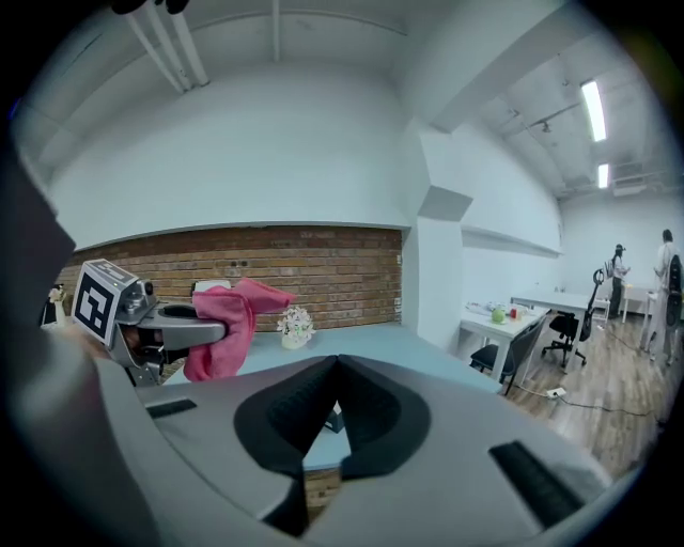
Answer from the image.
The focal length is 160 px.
Prompt: What's the range from the camera to the cloth @ (227, 318)?
Response: 6.7 inches

Prompt: Which is closer: the spot at pixel (393, 286), the spot at pixel (259, 258)?
Response: The spot at pixel (259, 258)

Prompt: Less than 100 inches between the lens and the spot at pixel (389, 256)? Answer yes or no.
Response: Yes

